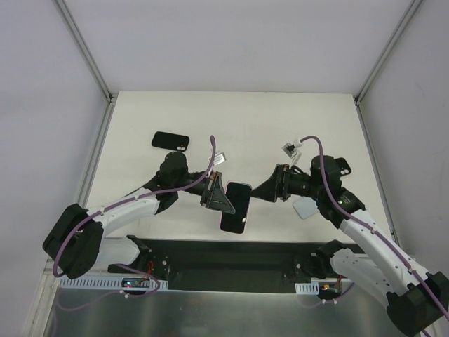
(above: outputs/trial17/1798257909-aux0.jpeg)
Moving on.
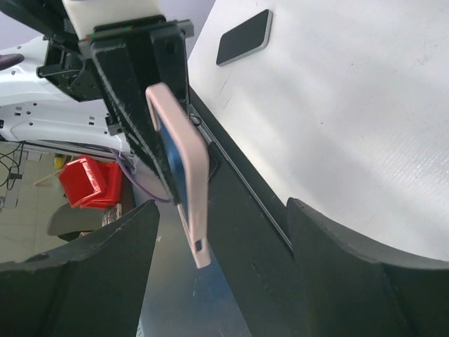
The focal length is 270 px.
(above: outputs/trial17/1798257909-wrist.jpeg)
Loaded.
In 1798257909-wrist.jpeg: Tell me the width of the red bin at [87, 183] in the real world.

Around 21.1cm

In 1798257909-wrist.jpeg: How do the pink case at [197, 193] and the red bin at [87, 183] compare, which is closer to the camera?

The pink case

